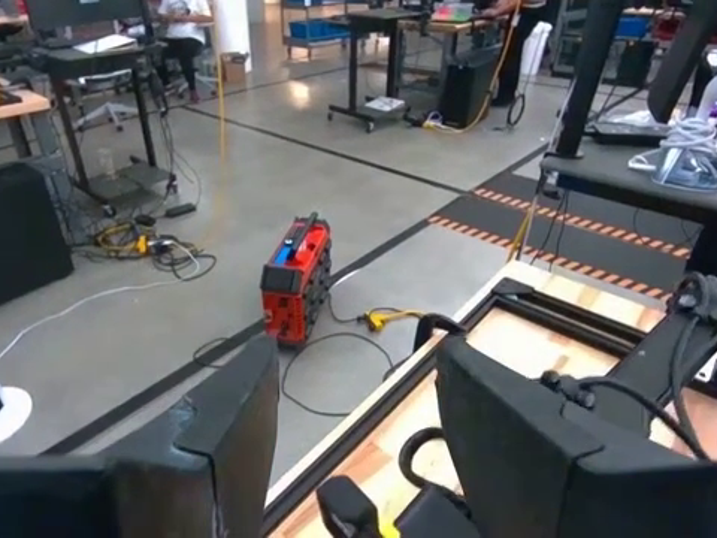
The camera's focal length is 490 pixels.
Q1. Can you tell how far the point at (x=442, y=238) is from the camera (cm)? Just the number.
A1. 293.0

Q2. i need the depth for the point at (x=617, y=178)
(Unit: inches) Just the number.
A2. 44.2

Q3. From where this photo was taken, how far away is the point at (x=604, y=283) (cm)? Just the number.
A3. 253.7

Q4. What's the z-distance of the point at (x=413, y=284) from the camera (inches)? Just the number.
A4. 98.3

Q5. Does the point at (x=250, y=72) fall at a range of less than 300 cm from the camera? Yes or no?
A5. no

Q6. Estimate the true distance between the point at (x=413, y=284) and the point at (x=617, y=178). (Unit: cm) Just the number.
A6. 143.4

